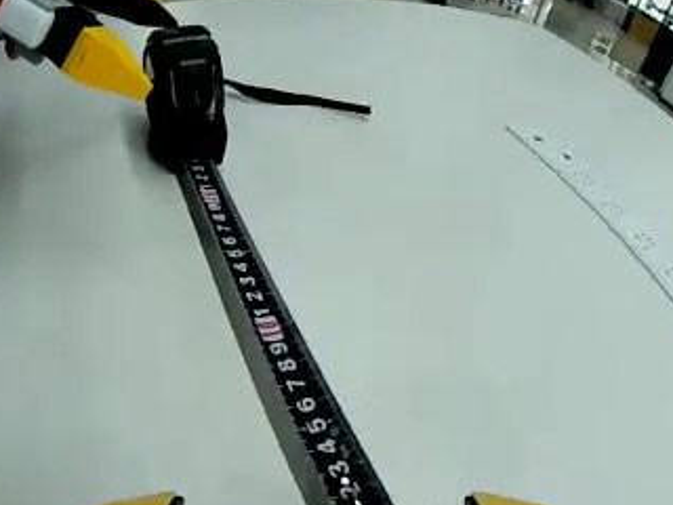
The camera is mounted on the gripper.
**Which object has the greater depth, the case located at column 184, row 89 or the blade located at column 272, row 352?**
The case.

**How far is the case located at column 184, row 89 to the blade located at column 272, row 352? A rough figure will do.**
~17 centimeters.

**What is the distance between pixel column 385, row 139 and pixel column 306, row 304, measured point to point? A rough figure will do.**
~18 centimeters.

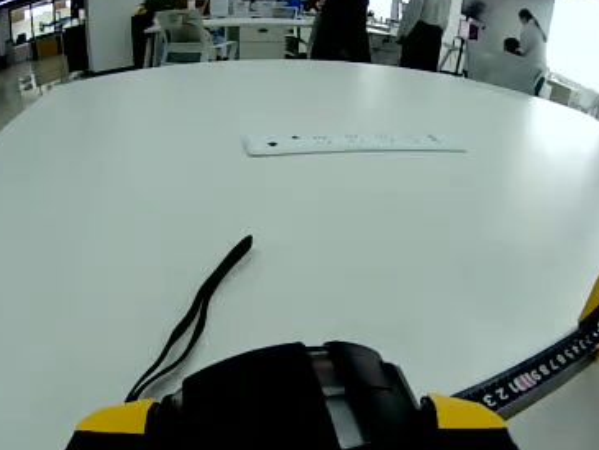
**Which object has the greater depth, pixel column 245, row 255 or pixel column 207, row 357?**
Pixel column 245, row 255.

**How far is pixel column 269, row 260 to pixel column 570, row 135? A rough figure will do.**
~94 centimeters.

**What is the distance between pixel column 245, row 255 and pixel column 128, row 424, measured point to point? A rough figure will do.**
~16 centimeters.

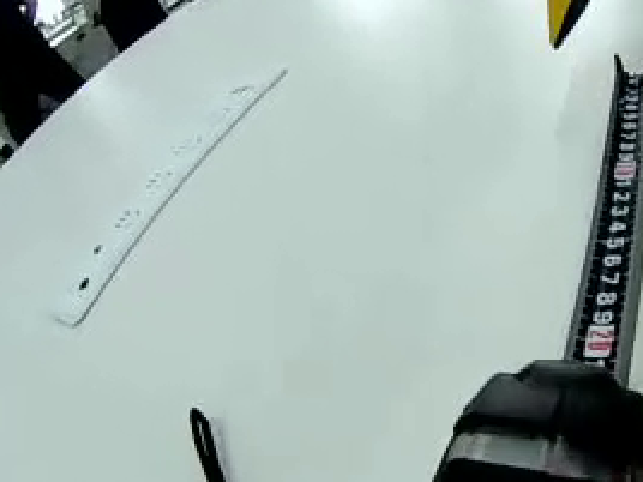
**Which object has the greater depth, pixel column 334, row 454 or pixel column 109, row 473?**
Pixel column 109, row 473.

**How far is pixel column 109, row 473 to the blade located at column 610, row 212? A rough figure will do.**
~27 centimeters.

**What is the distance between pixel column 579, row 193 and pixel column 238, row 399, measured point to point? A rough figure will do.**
~19 centimeters.

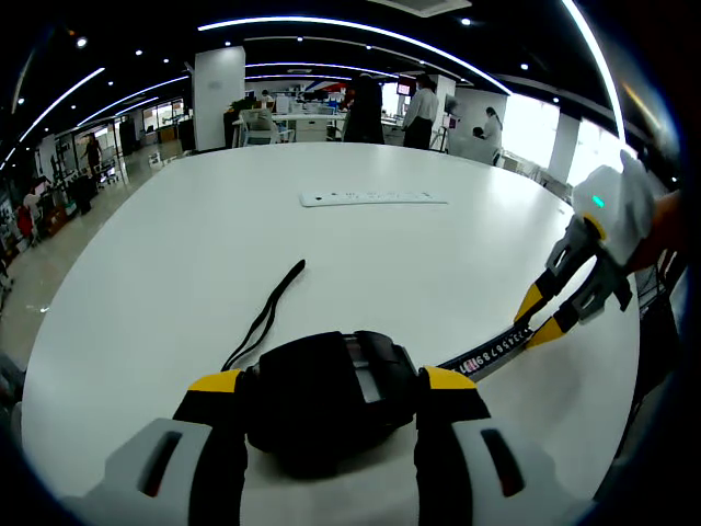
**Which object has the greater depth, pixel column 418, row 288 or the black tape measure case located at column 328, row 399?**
Pixel column 418, row 288.

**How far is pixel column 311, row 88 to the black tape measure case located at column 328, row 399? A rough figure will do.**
~704 centimeters.

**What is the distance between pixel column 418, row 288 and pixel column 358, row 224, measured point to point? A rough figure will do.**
~14 centimeters.

